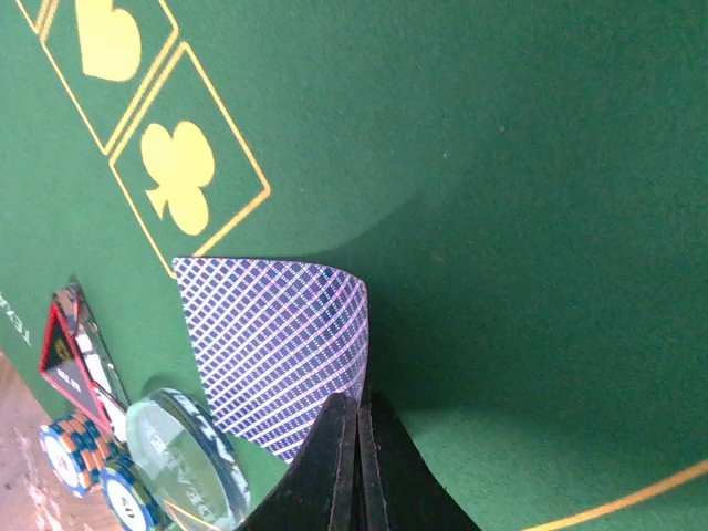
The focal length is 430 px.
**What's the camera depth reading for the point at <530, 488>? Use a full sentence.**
The estimated depth of the point at <530, 488> from the camera is 3.4 inches.

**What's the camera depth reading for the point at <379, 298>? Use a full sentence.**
The estimated depth of the point at <379, 298> from the camera is 3.8 inches.

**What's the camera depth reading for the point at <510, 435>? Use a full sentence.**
The estimated depth of the point at <510, 435> from the camera is 3.4 inches.

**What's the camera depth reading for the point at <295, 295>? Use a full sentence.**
The estimated depth of the point at <295, 295> from the camera is 4.1 inches.

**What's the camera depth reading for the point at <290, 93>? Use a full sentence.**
The estimated depth of the point at <290, 93> from the camera is 3.6 inches.

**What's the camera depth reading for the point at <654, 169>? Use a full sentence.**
The estimated depth of the point at <654, 169> from the camera is 2.4 inches.

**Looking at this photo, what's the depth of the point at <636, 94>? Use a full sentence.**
The camera sees the point at <636, 94> at a depth of 2.4 inches.

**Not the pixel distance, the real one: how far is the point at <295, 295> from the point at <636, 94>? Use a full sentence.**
The vector from the point at <295, 295> to the point at <636, 94> has a length of 3.0 inches.

